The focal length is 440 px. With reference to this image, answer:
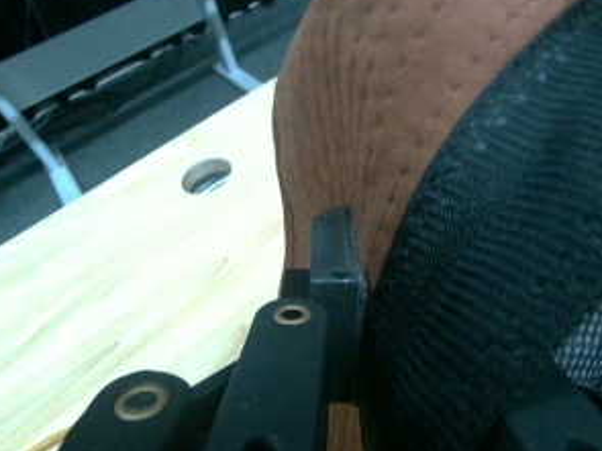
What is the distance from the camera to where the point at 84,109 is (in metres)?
1.873

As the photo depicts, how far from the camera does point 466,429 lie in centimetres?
6.0

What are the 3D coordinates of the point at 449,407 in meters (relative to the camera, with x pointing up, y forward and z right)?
(-0.026, 0.063, 0.022)

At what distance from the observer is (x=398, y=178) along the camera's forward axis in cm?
8.7

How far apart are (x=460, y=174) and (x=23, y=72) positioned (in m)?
1.681

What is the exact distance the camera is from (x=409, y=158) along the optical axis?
85 mm

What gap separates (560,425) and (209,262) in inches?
12.69

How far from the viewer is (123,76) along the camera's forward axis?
6.447 ft

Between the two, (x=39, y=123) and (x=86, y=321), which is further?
(x=39, y=123)

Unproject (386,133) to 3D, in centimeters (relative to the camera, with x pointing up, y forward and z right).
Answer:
(1.9, 9.1, 1.8)

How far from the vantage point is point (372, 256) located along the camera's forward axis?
91 millimetres

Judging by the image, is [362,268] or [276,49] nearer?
[362,268]

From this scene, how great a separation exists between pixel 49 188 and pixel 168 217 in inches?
53.22

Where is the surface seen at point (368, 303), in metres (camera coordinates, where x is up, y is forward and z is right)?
(-0.015, 0.086, 0.013)

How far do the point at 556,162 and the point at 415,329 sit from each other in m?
0.033

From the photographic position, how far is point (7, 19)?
4.675 feet

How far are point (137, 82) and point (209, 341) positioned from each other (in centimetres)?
190.0

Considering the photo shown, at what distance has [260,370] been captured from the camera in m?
0.062

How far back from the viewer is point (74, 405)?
0.301 metres

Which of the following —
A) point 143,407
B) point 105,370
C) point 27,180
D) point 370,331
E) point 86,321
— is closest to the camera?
point 143,407

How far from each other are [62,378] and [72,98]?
1884 mm

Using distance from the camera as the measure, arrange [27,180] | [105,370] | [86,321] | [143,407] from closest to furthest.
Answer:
[143,407] → [105,370] → [86,321] → [27,180]

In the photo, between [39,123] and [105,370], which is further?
[39,123]
